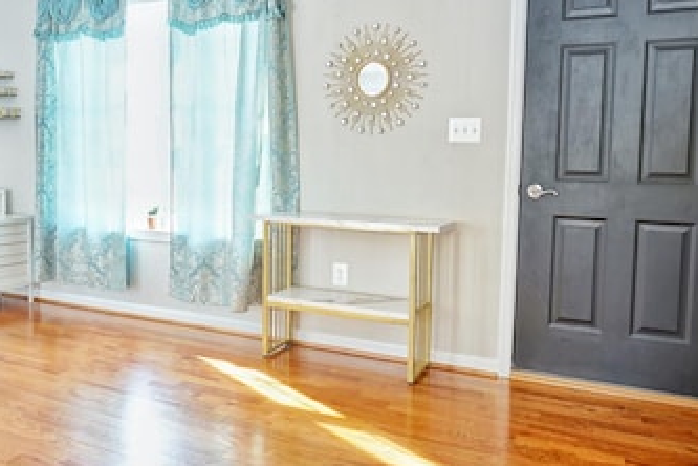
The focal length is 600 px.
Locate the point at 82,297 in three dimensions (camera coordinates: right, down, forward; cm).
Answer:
(-188, 44, 421)

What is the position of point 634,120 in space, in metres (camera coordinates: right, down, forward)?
(1.26, -0.51, 2.70)

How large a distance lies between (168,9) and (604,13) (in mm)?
2444

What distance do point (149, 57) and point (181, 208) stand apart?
1050 mm

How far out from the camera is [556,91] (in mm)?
2828

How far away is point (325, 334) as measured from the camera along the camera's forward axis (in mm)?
3452

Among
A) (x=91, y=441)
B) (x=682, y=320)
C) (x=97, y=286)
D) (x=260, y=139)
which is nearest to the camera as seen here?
(x=91, y=441)

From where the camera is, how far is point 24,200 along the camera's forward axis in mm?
4335

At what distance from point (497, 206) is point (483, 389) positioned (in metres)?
0.87

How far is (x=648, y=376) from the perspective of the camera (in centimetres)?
284

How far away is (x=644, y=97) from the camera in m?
2.68

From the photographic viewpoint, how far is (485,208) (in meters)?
3.01

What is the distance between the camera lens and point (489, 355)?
3097 mm

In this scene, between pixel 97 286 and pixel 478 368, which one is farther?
pixel 97 286

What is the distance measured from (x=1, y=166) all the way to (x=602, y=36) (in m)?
4.14

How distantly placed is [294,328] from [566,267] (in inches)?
60.1

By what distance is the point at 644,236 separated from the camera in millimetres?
2757

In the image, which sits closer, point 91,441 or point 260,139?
point 91,441

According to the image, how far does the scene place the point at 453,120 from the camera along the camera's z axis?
3014mm

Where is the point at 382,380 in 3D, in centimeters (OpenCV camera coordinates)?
(16, 71, 299)

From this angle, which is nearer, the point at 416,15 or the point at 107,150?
the point at 416,15

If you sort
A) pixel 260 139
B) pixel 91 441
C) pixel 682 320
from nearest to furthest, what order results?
1. pixel 91 441
2. pixel 682 320
3. pixel 260 139

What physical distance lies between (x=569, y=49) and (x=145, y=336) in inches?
109
